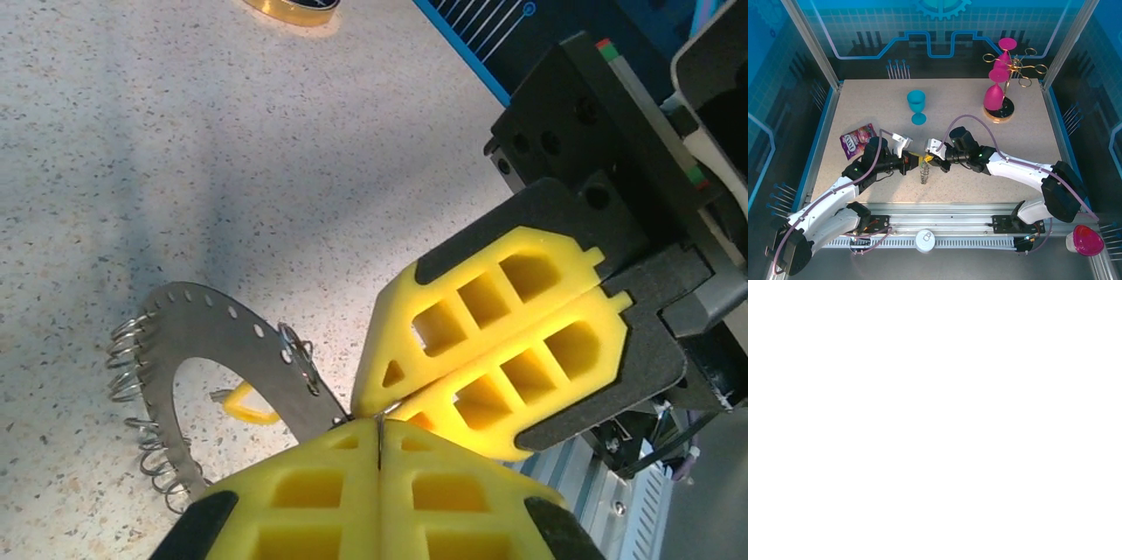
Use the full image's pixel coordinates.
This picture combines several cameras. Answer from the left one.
What is the direct line distance between pixel (54,384) and pixel (567,334), in m? Leave out the unit. 0.227
Farther one, pixel (198,377) or pixel (547,281)? pixel (198,377)
Is pixel (75,127) located more distant from the camera compared to pixel (567,334)? Yes
Which one is deeper in the image, pixel (54,384) or pixel (679,27)? pixel (679,27)
How far back from the lens is pixel (466,144), in m? Leave out the unit. 0.538
How far is pixel (198,377) from pixel (466,144), in m? Leave out the unit. 0.414
